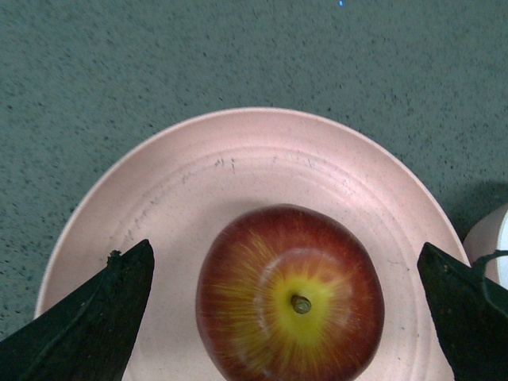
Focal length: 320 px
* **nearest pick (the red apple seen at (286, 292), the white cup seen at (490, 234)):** the red apple
